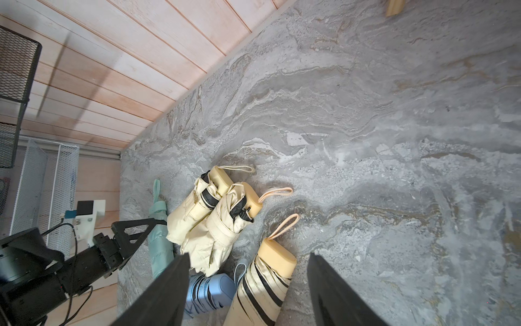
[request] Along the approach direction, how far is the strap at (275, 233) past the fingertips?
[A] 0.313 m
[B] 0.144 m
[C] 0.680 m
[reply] B
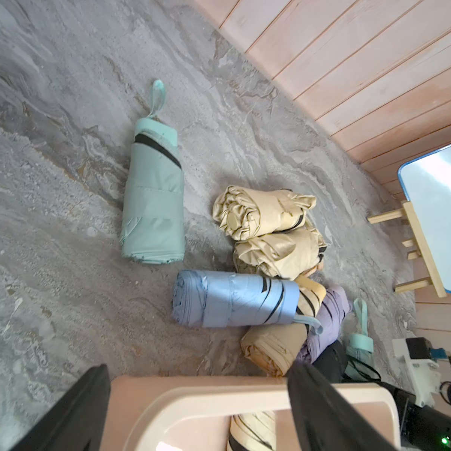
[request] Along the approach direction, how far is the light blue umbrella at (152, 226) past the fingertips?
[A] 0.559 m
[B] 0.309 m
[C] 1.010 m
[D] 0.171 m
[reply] D
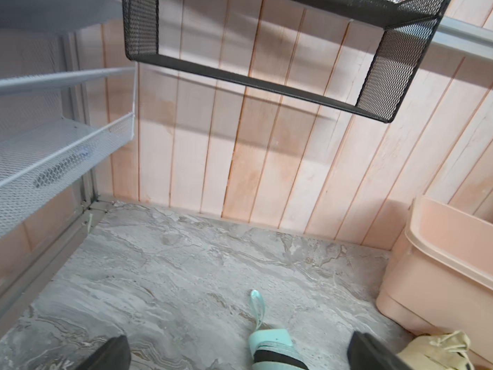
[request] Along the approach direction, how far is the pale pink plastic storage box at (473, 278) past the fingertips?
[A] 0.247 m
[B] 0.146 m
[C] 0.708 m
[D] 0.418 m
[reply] B
